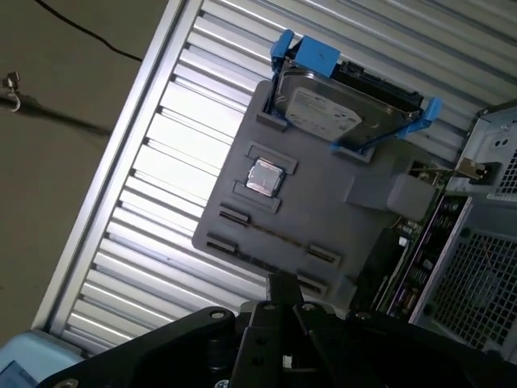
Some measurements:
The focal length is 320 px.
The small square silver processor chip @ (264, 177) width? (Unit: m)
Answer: 0.036 meters
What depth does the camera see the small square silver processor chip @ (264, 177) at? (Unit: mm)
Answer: 348 millimeters
